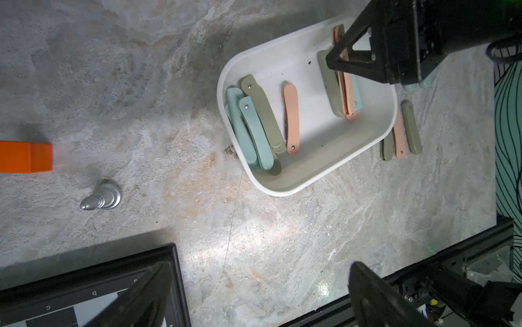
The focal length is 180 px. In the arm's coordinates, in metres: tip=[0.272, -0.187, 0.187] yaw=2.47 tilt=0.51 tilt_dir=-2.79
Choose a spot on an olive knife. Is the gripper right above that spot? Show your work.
Olive knife: at (329, 87)
Where the gripper would land: (223, 198)
Gap right in the picture ≈ 0.168 m
Gap up in the picture ≈ 0.159 m
Picture right, in the arm's axes = (cos(yaw), sin(yaw)) = (cos(2.47), sin(2.47)) = (-0.783, 0.622)
Picture up, in the arm's axes = (-sin(yaw), cos(yaw)) = (-0.622, -0.783)
Move = gap right · picture right + gap up · picture up = 0.168 · (-0.783, 0.622) + 0.159 · (-0.622, -0.783) = (-0.230, -0.020) m
Goal = tip + move = (0.272, -0.187) + (-0.230, -0.020) = (0.042, -0.207) m
Length of the move = √((-0.230)² + (-0.020)²) = 0.231 m
Lined up (within 0.02 m)? 0.231 ≥ 0.02, so no
